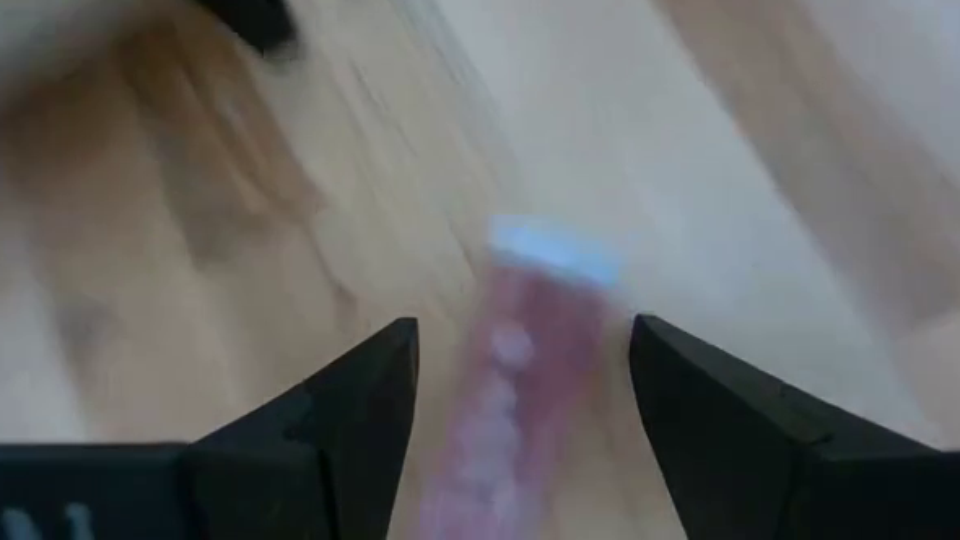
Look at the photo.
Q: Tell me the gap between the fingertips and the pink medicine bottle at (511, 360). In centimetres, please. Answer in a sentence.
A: The gap from the gripper tips to the pink medicine bottle at (511, 360) is around 1.0 cm.
